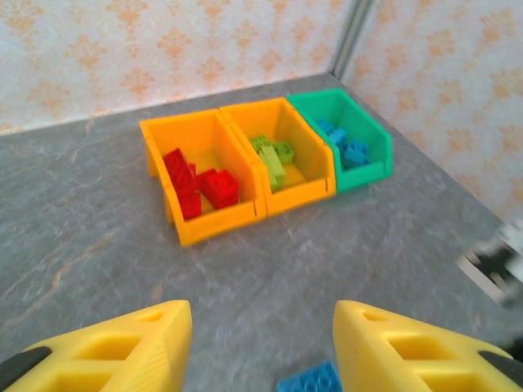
If you cropped rows off the bottom of the photo one at a time, which of the blue brick near (x=320, y=379) or the small red studded plastic brick near (x=189, y=203) would disappear first?
(a) the blue brick (b) the small red studded plastic brick
Answer: a
Picture a shutter sliding down over the image from the top. Which gets covered first: the small red studded plastic brick near (x=189, y=203) or the blue brick near (x=320, y=379)?
(a) the small red studded plastic brick (b) the blue brick
Answer: a
Which direction, left or right, is a sideways-moving arm going if it passes over the blue brick near (x=320, y=379) before the small red studded plastic brick near (x=189, y=203)?
(a) right (b) left
Answer: b
A vertical line sweeps across the photo from left to right. Which does it reach last, the blue brick near (x=320, y=379) or the small red studded plastic brick near (x=189, y=203)?
(a) the small red studded plastic brick (b) the blue brick
Answer: b
